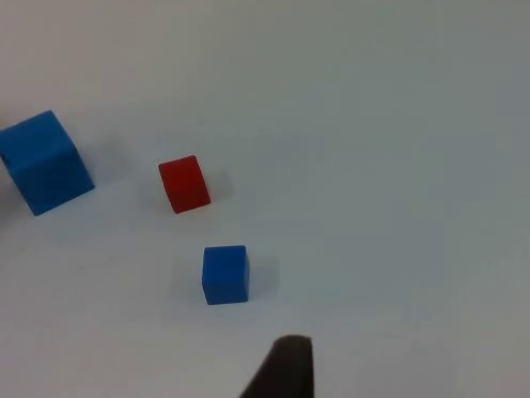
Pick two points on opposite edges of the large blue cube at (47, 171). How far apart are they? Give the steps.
Real size ≈ 6.9 cm
Endpoints: (22, 121), (63, 203)
Apparent size = √((63 − 22)² + (203 − 121)²) = 92 px
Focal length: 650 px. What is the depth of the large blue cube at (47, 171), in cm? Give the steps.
Depth = focal length × real size / apparent size = 650 × 6.9 / 92 = 48.8 cm
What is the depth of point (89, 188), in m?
0.518
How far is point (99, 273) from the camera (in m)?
0.469
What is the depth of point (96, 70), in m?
0.619
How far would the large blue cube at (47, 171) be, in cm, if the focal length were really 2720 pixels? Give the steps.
Depth = focal length × real size / apparent size = 2720 × 6.9 / 92 = 204.0 cm
